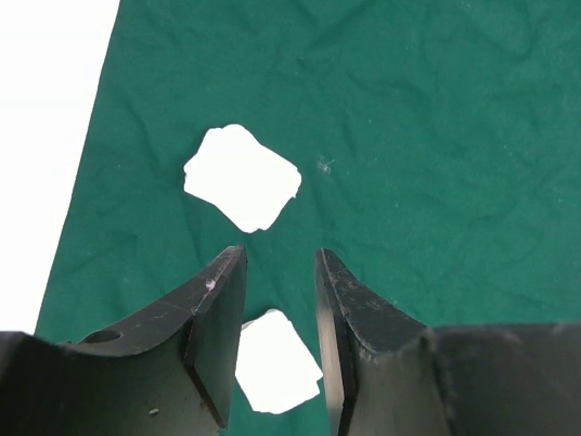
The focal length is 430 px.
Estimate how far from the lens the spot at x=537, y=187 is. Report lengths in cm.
Around 34.7 centimeters.
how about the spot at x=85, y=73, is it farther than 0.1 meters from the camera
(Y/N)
Y.
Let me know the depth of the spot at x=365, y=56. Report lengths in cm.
Around 29.3 centimeters.
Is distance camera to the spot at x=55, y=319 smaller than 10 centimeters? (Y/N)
N.
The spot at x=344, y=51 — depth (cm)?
Around 28.9 centimeters.
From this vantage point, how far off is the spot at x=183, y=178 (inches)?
Around 11.1 inches.
